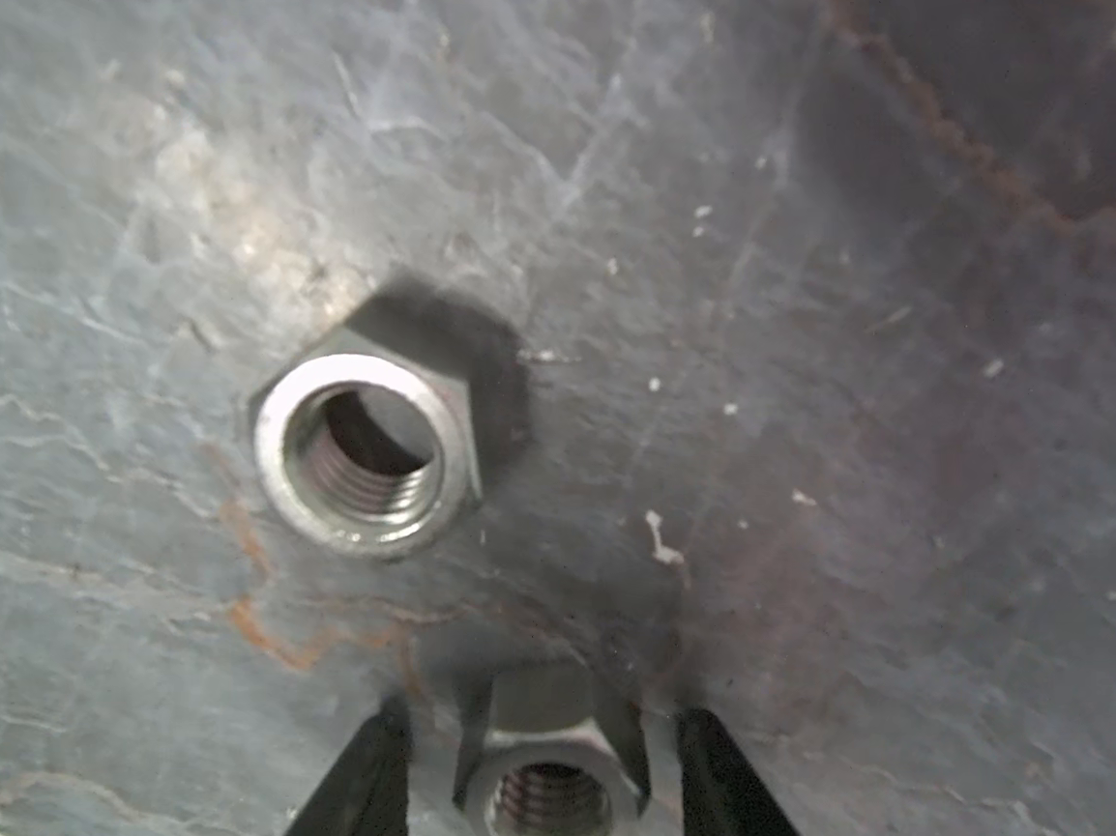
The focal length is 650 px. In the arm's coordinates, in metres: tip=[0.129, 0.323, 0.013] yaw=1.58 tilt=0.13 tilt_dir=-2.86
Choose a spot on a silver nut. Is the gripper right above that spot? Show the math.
Silver nut: pixel (524, 751)
Going straight down, the gripper lands at: (536, 762)
Gap right in the image ≈ -0.002 m
Gap up in the image ≈ 0.011 m
Image right, in the arm's axes = (cos(yaw), sin(yaw)) = (cos(1.58), sin(1.58)) = (-0.009, 1.000)
Image up, in the arm's axes = (-sin(yaw), cos(yaw)) = (-1.000, -0.009)
Move = gap right × image right + gap up × image up = -0.002 × (-0.009, 1.000) + 0.011 × (-1.000, -0.009) = (-0.011, -0.002) m
Goal = tip + move = (0.129, 0.323) + (-0.011, -0.002) = (0.118, 0.321) m
Length of the move = √((-0.011)² + (-0.002)²) = 0.011 m
Lined up (within 0.02 m)? 0.011 < 0.02, so yes
